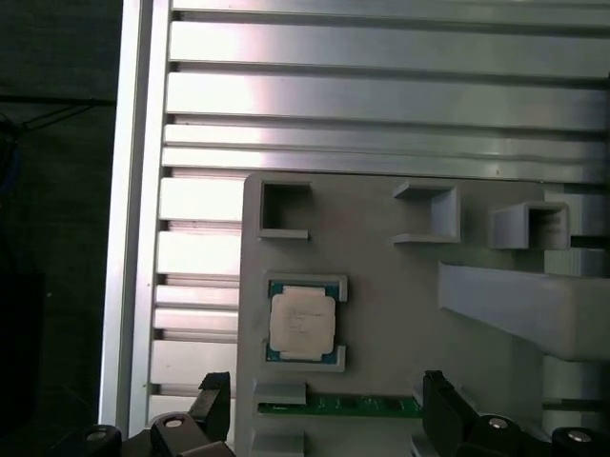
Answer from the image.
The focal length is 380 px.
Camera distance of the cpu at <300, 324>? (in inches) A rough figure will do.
10 in
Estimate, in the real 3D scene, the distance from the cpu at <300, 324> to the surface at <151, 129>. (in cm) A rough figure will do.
18 cm
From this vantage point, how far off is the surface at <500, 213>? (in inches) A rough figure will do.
10 in
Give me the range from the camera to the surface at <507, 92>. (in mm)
281 mm
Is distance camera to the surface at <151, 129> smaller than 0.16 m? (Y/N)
N
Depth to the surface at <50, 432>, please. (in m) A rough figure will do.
1.10 m
